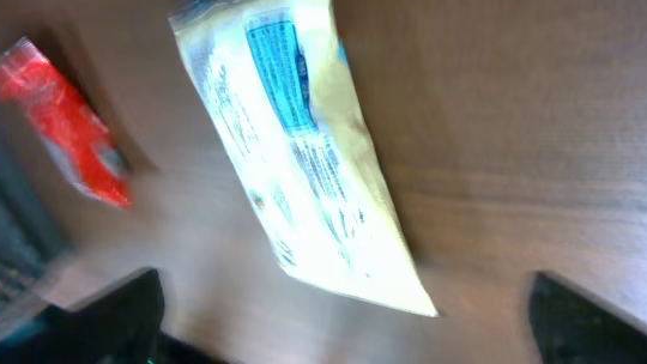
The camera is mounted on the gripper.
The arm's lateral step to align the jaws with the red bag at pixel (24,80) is 30 cm left.
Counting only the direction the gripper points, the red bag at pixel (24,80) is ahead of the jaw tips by 28 cm.
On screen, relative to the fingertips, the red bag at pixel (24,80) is higher.
